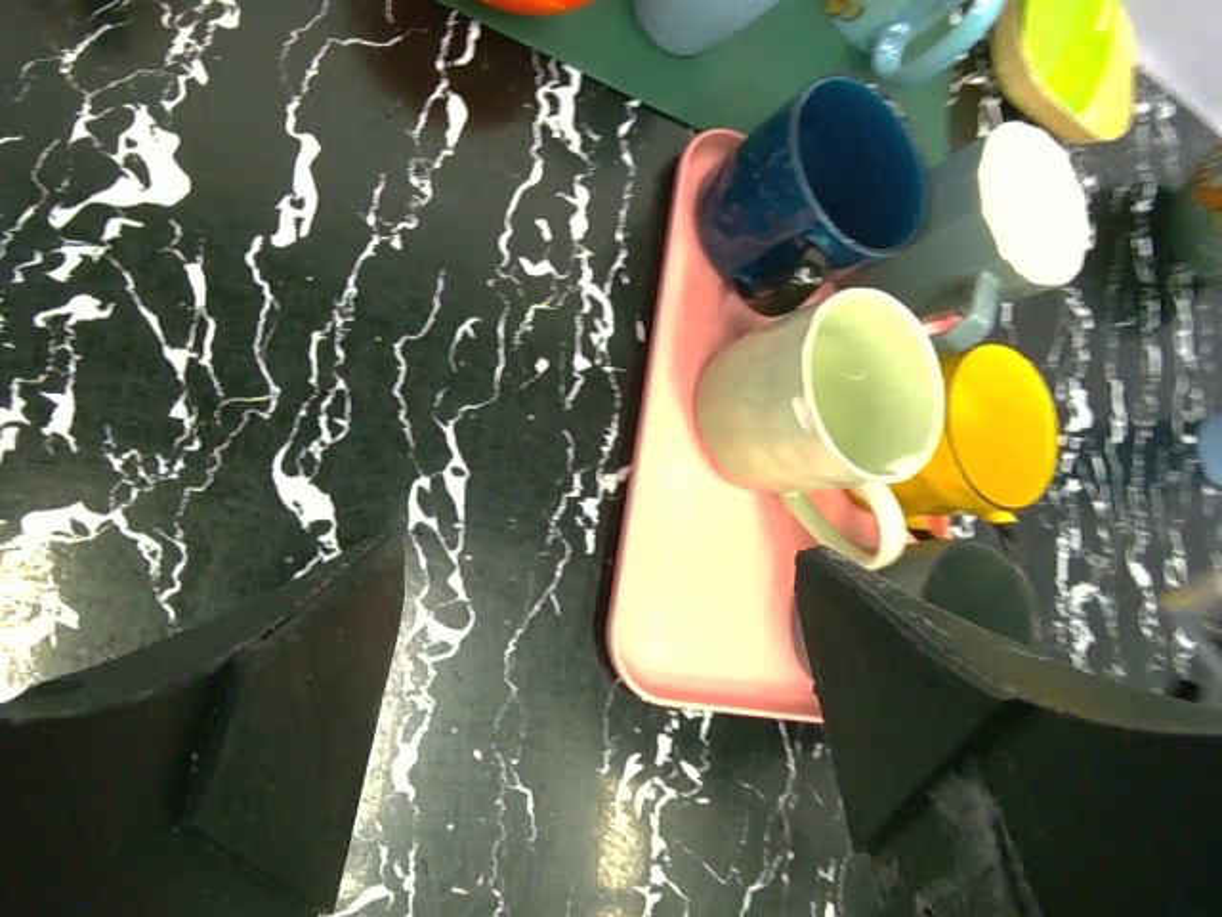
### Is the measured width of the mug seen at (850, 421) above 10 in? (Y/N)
N

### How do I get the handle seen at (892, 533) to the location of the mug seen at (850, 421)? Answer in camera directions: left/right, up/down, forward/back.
left: 0.4 in, up: 2.1 in, forward: 1.1 in

